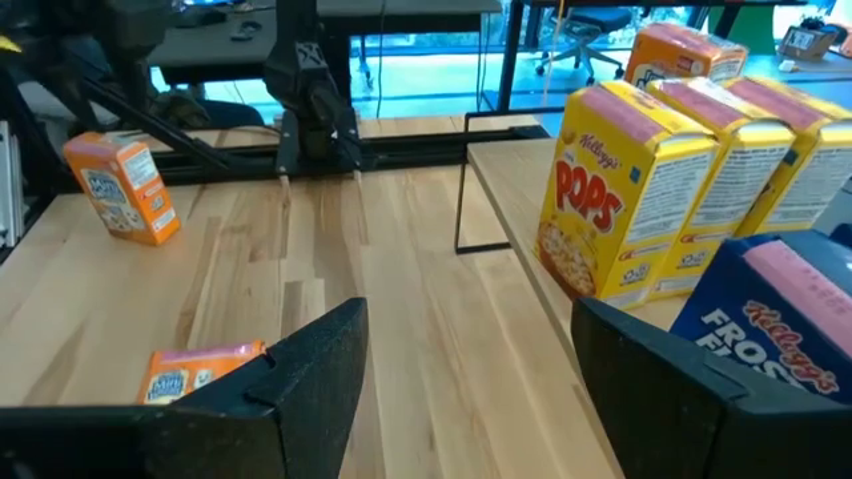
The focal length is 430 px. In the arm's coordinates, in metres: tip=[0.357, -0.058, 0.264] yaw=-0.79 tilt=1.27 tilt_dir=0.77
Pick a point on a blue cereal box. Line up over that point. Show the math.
Blue cereal box: pixel (767, 310)
Spot straight below the gripper: below the picture
Error right in the picture ≈ 0.093 m
Error up in the picture ≈ 0.017 m
Picture right, in the arm's axes = (cos(yaw), sin(yaw)) = (cos(-0.79), sin(-0.79)) = (0.704, -0.710)
Picture up, in the arm's axes = (-sin(yaw), cos(yaw)) = (0.710, 0.704)
Move = error right × picture right + error up × picture up = 0.093 × (0.704, -0.710) + 0.017 × (0.710, 0.704) = (0.078, -0.054) m
New position = tip + move = (0.357, -0.058) + (0.078, -0.054) = (0.435, -0.112) m
Length of the move = √(0.078² + (-0.054)²) = 0.095 m
Lined up before the move (within 0.02 m)? 0.095 ≥ 0.02, so no
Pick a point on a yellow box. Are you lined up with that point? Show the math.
Yellow box: pixel (634, 151)
Spot straight below the gripper: below the picture
Error right in the picture ≈ 0.084 m
Error up in the picture ≈ 0.115 m
Picture right, in the arm's axes = (cos(yaw), sin(yaw)) = (cos(-0.79), sin(-0.79)) = (0.704, -0.710)
Picture up, in the arm's axes = (-sin(yaw), cos(yaw)) = (0.710, 0.704)
Move = error right × picture right + error up × picture up = 0.084 × (0.704, -0.710) + 0.115 × (0.710, 0.704) = (0.141, 0.021) m
New position = tip + move = (0.357, -0.058) + (0.141, 0.021) = (0.498, -0.037) m
Length of the move = √(0.141² + 0.021²) = 0.143 m
Lined up (within 0.02 m)? 0.143 ≥ 0.02, so no
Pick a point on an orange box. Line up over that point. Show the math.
Orange box: pixel (679, 52)
Spot straight below the gripper: below the picture
Error right in the picture ≈ 0.172 m
Error up in the picture ≈ 0.269 m
Picture right, in the arm's axes = (cos(yaw), sin(yaw)) = (cos(-0.79), sin(-0.79)) = (0.704, -0.710)
Picture up, in the arm's axes = (-sin(yaw), cos(yaw)) = (0.710, 0.704)
Move = error right × picture right + error up × picture up = 0.172 × (0.704, -0.710) + 0.269 × (0.710, 0.704) = (0.312, 0.067) m
New position = tip + move = (0.357, -0.058) + (0.312, 0.067) = (0.669, 0.009) m
Length of the move = √(0.312² + 0.067²) = 0.319 m
Lined up before the move (within 0.02 m)? 0.319 ≥ 0.02, so no
